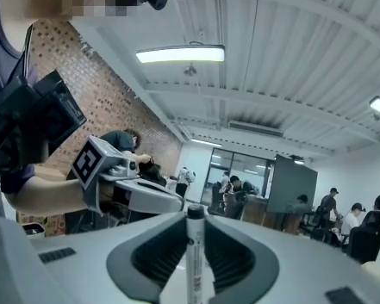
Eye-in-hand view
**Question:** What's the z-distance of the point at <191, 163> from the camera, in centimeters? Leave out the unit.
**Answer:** 500.2

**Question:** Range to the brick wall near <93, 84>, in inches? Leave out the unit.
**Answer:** 63.4

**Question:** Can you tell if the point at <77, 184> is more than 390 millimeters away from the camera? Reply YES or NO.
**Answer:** NO

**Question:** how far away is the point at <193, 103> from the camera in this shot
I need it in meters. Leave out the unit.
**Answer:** 3.222

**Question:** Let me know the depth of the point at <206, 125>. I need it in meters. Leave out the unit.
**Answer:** 3.942

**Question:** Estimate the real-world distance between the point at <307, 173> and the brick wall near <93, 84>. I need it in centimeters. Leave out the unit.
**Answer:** 361.2

